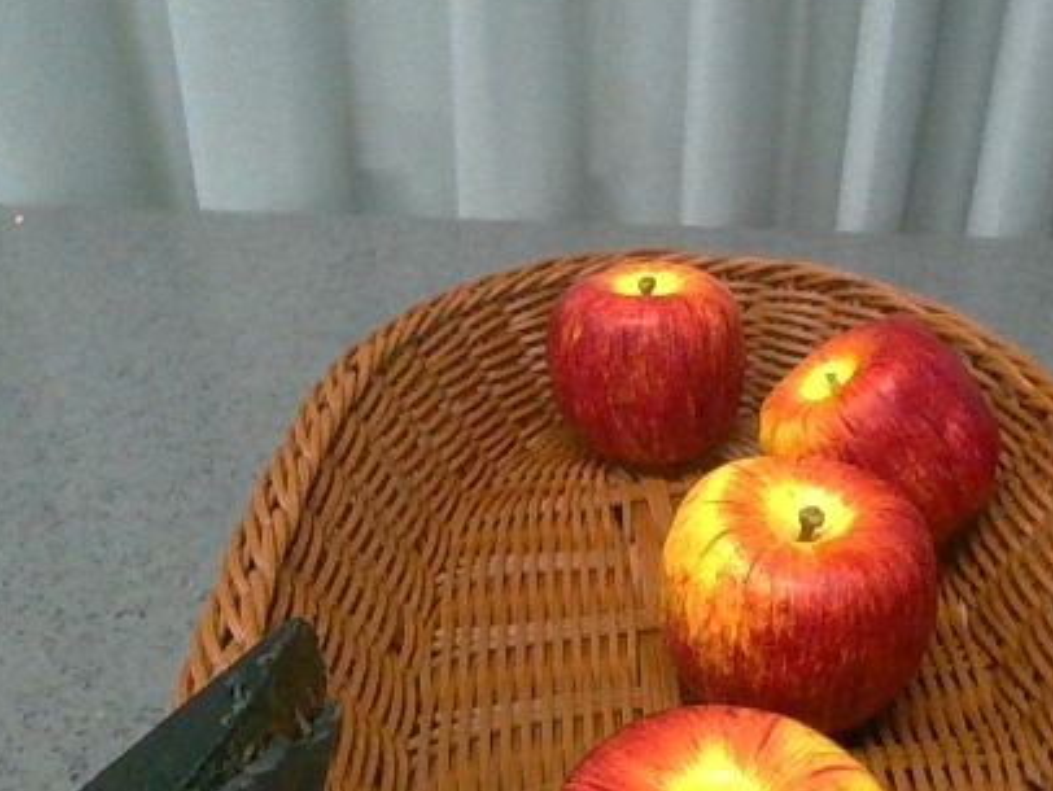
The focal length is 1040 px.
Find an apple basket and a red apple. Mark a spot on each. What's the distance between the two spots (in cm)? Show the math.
Apple basket: at (470, 564), depth ≈ 33.5 cm
Red apple: at (641, 333), depth ≈ 34.0 cm
Gap in the image plane ≈ 9.3 cm
Depth gap = 34.0 − 33.5 = 0.5 cm
Distance = √(gap in the image plane² + depth gap²) = √(9.3² + 0.5²) = 9.3 cm
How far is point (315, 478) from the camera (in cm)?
28.5
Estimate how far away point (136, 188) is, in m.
0.69
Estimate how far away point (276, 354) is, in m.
0.48
